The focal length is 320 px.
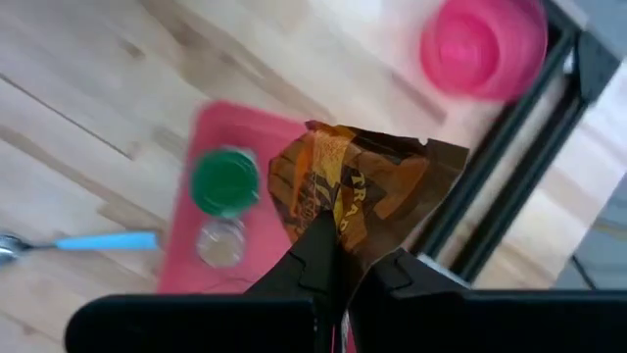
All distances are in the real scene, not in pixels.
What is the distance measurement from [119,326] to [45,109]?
32.7 centimetres

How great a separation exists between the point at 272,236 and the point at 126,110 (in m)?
0.178

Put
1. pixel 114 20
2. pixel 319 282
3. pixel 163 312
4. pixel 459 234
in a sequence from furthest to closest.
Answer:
pixel 459 234 → pixel 114 20 → pixel 319 282 → pixel 163 312

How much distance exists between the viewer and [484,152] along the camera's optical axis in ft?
1.098

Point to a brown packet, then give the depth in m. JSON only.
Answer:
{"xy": [361, 192], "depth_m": 0.091}

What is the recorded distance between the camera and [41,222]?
11.09 inches

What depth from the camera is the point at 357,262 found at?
8.1 cm

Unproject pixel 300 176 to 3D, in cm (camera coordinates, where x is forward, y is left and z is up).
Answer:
(13.4, 0.5, -0.1)

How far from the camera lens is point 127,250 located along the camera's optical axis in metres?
0.296

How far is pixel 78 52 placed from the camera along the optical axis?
0.276 m

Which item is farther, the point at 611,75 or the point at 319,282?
the point at 611,75

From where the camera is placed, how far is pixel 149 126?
29.1 centimetres

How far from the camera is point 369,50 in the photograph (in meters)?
0.320

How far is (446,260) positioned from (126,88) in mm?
358

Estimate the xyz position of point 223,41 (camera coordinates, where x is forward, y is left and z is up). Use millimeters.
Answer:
(296, 82, 123)

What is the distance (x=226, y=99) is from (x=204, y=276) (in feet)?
0.561

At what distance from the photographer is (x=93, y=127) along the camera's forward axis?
283mm

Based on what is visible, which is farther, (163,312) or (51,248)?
(51,248)
